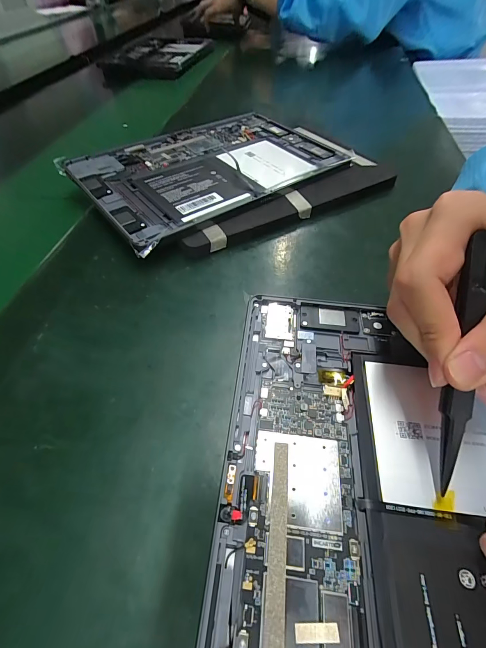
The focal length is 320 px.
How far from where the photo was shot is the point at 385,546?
0.13 m

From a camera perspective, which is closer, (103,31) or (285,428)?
(285,428)

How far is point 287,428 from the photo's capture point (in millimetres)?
158

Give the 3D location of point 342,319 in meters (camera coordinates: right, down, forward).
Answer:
(0.064, -0.003, 0.203)

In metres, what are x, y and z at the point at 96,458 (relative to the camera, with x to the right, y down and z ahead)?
(-0.075, 0.068, 0.161)

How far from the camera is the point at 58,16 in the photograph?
1476 millimetres

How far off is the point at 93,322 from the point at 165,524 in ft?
0.44

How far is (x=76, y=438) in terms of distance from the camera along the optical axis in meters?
0.17

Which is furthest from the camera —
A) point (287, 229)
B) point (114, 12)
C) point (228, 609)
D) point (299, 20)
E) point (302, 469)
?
point (114, 12)

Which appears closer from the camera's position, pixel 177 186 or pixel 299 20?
pixel 177 186

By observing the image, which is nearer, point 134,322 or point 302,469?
point 302,469

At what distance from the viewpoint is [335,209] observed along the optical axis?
12.12 inches

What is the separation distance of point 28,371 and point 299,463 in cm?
16.4

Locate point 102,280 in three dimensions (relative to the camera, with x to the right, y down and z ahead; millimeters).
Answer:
(-107, -33, 241)

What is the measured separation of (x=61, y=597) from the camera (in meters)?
0.13

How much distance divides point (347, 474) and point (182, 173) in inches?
11.81

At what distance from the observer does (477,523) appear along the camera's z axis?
13.2 cm

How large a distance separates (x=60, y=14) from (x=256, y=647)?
2197 mm

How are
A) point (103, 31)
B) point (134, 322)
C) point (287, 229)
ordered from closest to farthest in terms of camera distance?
point (134, 322) → point (287, 229) → point (103, 31)

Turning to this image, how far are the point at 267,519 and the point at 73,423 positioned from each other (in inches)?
4.48

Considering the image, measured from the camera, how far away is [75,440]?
16.7cm

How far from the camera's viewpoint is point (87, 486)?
0.15 metres

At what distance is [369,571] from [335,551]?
14 millimetres
